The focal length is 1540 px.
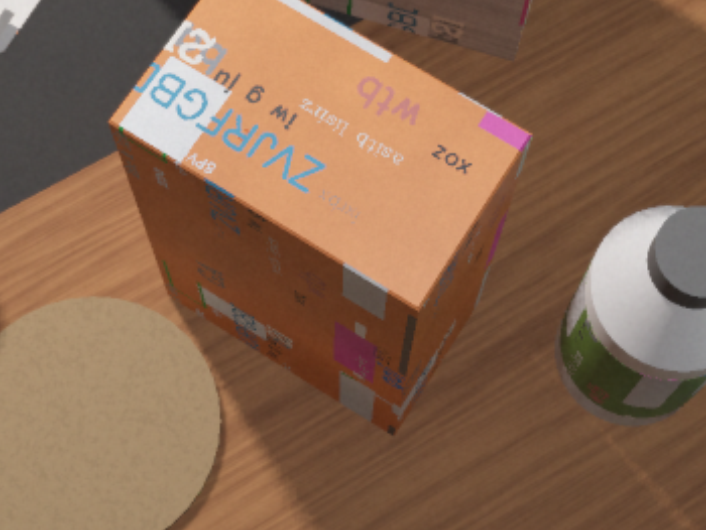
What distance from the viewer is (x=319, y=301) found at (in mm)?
472

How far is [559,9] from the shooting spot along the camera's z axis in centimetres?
64.0

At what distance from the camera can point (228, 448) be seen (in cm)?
58.2

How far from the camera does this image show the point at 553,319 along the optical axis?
599 millimetres

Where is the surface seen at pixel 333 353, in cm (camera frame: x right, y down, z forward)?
(-0.6, 3.0, 52.2)

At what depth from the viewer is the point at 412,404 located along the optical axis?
0.577 m

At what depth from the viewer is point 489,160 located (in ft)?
1.419

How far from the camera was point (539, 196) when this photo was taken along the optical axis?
0.614m

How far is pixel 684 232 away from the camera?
1.566 feet

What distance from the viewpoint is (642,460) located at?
0.583 m
